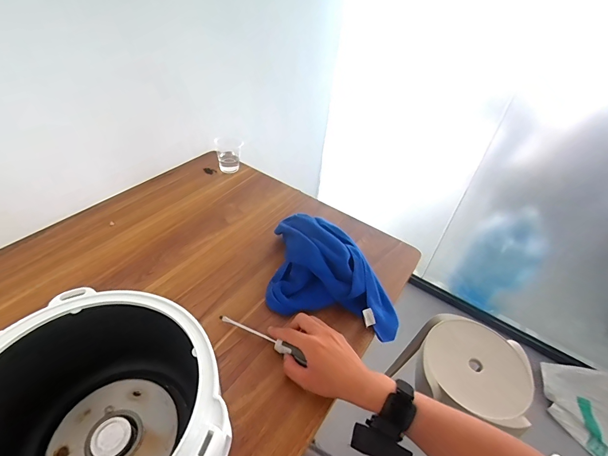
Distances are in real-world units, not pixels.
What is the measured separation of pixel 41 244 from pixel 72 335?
13.37 inches

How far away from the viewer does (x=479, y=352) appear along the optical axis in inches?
32.53

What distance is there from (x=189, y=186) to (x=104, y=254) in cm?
24.9

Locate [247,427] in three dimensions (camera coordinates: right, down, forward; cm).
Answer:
(-7.0, 24.6, 40.8)

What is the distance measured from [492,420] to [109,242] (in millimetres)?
867

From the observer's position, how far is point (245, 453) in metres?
0.390

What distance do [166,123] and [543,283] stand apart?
1.389 meters

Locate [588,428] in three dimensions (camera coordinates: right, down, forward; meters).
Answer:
(0.974, 0.688, 1.131)

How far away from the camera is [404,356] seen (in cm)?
95.5

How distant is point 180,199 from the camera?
724 mm

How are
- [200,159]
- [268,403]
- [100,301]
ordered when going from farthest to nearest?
[200,159] > [268,403] > [100,301]

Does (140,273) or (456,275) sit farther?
(456,275)

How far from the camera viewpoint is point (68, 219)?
64.5 centimetres

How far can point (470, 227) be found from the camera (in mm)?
1356

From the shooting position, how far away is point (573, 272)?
114.5cm

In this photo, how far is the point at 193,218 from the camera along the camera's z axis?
680 mm

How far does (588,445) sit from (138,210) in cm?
155.6

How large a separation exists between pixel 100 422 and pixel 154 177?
600 mm

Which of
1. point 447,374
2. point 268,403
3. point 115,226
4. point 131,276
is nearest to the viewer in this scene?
point 268,403

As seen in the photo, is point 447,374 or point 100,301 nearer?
point 100,301

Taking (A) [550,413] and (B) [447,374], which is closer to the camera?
(B) [447,374]

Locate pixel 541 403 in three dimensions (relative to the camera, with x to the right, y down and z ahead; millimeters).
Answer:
(854, 633, 1188)

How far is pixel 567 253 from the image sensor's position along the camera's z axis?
1.122m
